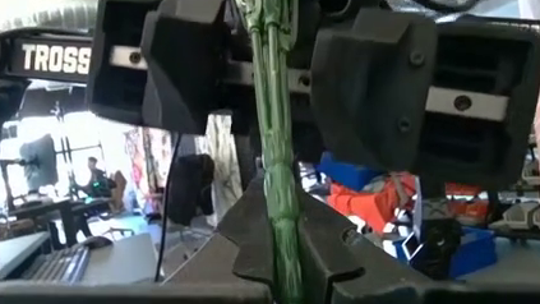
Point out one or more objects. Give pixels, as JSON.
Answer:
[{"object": "bundled stems", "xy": [285, 263]}]

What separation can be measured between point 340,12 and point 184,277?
0.535 ft

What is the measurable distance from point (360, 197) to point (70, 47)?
2.922 m

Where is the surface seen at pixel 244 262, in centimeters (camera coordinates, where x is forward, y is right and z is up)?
(6.5, -0.4, -1.7)

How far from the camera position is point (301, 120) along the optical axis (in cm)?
18.1

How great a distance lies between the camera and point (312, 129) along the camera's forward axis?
18.6 cm

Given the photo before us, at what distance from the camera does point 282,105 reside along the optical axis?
0.345 feet

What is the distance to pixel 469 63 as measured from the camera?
0.564ft

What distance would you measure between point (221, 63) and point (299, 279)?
116 mm

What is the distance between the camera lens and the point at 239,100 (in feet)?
0.619

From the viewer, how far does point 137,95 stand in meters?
0.198

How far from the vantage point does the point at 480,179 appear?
6.67 inches

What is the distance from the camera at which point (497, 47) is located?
16.6 cm

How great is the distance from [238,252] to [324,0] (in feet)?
0.513

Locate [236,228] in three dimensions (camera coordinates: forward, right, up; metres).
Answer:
(0.076, -0.006, -0.014)

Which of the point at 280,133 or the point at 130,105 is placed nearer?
the point at 280,133

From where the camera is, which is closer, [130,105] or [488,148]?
[488,148]

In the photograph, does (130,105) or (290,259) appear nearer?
(290,259)
